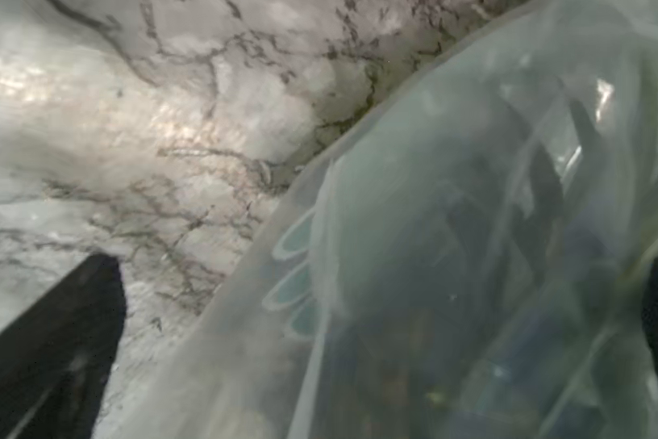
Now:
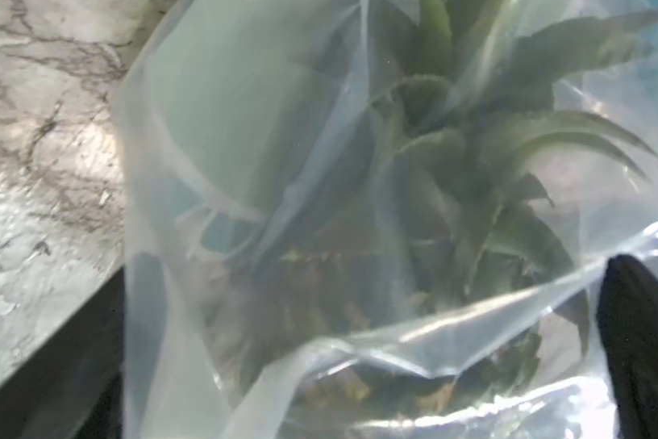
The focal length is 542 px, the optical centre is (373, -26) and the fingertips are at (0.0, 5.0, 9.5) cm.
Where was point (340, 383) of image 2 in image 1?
out of view
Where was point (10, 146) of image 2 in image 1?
[162, 235]
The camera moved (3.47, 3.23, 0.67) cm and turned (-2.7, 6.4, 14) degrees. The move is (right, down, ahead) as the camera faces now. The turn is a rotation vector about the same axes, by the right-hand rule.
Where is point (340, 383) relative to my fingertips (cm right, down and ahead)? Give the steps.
In image 1: out of view, so can't triangulate
Depth by eye ≈ 11.0 cm
Right of the camera ≈ -0.7 cm
Down from the camera ≈ 7.8 cm
Offset = (right, down, depth) - fingertips = (-0.7, 7.8, 11.0) - (0.0, 5.0, 9.5) = (-0.7, 2.8, 1.5) cm
Between the fingers? no
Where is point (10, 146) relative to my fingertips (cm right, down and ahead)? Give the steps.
In image 1: (162, 235)
Lens distortion: small
With the camera's turn undone = (162, 235) rotated by (2.7, -6.4, -14) degrees = (165, 266)
Shift in x = 165 - 10 = 155 px
Pixels from centre = 165 - 373 = -208 px
Depth = (focal length × move right - pixels from centre × move ahead) / shift = (542 × 3.47 - (-208) × 0.67) / 155 = (1880.74 - (-139.36)) / 155 = 2020.1 / 155 = 13.0 cm
Right of the camera ≈ -8.8 cm
Down from the camera ≈ 3.9 cm
Offset = (right, down, depth) - fingertips = (-8.8, 3.9, 13.0) - (0.0, 5.0, 9.5) = (-8.8, -1.1, 3.5) cm
Between the fingers? no
